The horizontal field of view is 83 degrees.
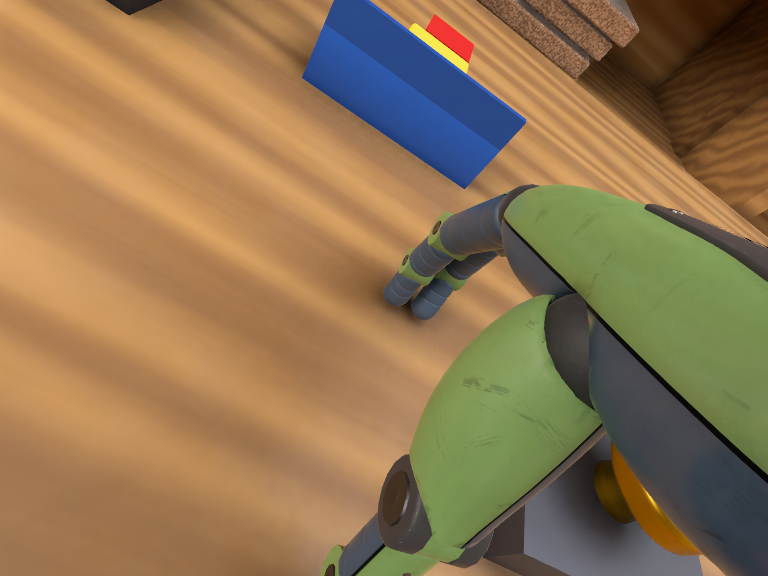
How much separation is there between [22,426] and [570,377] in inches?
6.06

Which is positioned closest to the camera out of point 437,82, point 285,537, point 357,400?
point 285,537

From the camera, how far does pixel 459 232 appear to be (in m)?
0.16

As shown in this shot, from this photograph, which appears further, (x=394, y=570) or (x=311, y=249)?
(x=311, y=249)

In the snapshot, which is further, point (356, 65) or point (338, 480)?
point (356, 65)

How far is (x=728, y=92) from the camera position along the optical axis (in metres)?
0.88

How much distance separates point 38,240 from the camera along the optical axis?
16.1cm

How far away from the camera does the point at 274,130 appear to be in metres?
0.26

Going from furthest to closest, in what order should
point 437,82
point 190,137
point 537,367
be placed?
point 437,82 → point 190,137 → point 537,367

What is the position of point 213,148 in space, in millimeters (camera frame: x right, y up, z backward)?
(-89, 72, -227)

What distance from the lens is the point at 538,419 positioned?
0.08 meters

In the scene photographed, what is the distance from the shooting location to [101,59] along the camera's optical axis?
0.22 m

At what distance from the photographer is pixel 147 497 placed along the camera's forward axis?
0.451 ft

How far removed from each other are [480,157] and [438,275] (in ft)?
0.43

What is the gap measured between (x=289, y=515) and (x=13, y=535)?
78 mm

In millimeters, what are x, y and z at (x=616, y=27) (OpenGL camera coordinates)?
(373, 418, -701)

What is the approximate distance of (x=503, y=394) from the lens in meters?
0.08

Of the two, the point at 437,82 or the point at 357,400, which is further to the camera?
the point at 437,82

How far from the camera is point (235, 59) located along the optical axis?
0.899 feet

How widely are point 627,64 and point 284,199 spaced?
1223 millimetres

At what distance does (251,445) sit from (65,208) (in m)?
0.12

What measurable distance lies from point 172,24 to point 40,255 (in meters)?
0.18

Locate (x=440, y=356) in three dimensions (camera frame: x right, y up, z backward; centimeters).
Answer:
(3.0, -3.6, -23.0)
